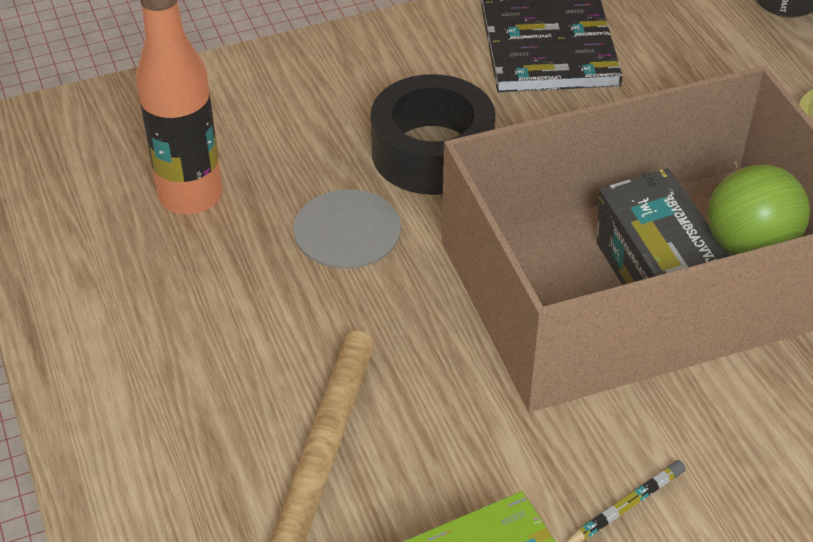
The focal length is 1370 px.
Query: Let's figure out how wide the coaster is. Answer in centimeters. Answer in JSON.
Result: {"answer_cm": 9}
Query: Give me the range from the camera to the roll of tape seen at [423, 110]. Answer in centimeters. Answer in JSON.
Result: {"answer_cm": 131}
Query: Looking at this photo, what's the depth of the coaster (centimeters)? Answer in JSON.
Result: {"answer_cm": 122}
